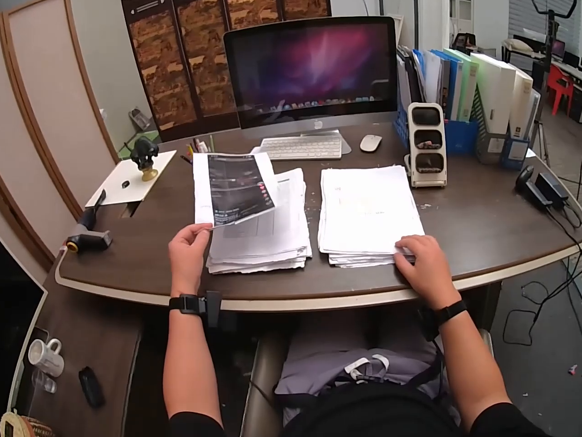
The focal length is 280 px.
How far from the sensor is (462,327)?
1.283 ft

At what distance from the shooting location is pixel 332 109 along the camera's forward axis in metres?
1.309

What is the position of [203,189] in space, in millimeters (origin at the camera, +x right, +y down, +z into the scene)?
(-200, -64, 614)

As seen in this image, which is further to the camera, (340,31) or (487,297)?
(487,297)

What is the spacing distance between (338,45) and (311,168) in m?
0.397

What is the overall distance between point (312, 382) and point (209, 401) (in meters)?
0.244

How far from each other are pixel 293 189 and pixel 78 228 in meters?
0.714

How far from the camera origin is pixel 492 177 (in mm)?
736

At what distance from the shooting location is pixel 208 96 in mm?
2531

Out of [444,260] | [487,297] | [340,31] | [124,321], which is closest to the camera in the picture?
[444,260]

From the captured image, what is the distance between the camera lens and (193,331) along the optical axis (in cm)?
44.0

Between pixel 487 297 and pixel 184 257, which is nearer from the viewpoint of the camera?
pixel 184 257

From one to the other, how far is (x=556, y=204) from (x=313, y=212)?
2.435 feet

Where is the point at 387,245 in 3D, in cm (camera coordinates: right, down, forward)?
(20.3, 5.9, 57.1)

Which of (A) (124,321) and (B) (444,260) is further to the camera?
(A) (124,321)

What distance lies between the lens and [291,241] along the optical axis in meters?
0.605

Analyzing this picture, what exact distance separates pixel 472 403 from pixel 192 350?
470 millimetres

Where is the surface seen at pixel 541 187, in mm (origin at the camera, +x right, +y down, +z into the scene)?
(755, -80, 588)

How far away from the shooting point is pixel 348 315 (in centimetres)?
76.5

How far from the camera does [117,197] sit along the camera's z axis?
0.895m

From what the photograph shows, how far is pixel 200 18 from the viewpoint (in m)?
1.987

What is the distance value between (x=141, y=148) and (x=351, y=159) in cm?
71.6

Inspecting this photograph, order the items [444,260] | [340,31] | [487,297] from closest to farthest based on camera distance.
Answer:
[444,260] → [340,31] → [487,297]
